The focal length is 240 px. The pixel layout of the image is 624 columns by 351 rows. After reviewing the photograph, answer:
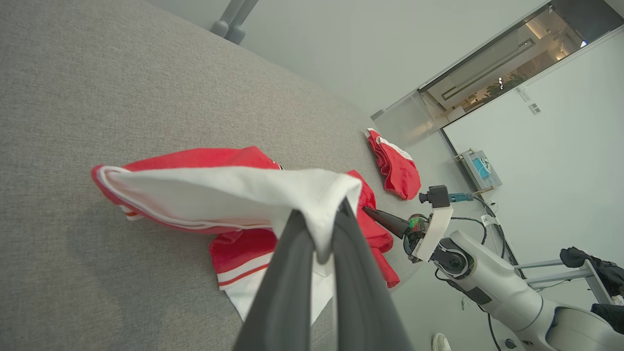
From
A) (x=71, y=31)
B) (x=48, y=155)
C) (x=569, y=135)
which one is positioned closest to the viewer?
(x=48, y=155)

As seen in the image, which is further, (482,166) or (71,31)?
(482,166)

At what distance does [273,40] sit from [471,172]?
3.48m

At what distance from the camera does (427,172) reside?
2.49 m

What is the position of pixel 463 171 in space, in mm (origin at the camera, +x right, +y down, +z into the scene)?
(2195, 33, 3424)

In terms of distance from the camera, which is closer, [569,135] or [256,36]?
[256,36]

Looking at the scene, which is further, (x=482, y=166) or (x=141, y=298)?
(x=482, y=166)

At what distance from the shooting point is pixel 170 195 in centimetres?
10.8

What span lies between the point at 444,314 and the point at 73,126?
1.57 m

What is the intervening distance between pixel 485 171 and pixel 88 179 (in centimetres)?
388.0

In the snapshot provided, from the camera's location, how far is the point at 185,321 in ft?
0.62

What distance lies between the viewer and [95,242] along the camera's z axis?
0.17m

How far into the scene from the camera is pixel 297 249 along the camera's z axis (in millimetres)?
66

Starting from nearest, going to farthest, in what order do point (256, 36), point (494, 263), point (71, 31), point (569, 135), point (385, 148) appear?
point (71, 31) → point (494, 263) → point (385, 148) → point (256, 36) → point (569, 135)

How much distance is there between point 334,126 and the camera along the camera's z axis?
508mm

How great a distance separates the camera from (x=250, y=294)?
0.23 meters

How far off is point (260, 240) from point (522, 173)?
13.016 ft

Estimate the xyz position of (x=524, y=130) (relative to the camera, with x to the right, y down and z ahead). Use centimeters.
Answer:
(281.4, -51.4, 306.5)

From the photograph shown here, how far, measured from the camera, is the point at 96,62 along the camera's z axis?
0.21 metres

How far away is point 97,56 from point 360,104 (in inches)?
43.03

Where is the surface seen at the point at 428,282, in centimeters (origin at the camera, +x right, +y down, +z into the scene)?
(61.1, 59.0, 123.8)

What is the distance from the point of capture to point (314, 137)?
1.391 ft

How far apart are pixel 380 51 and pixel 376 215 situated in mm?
747
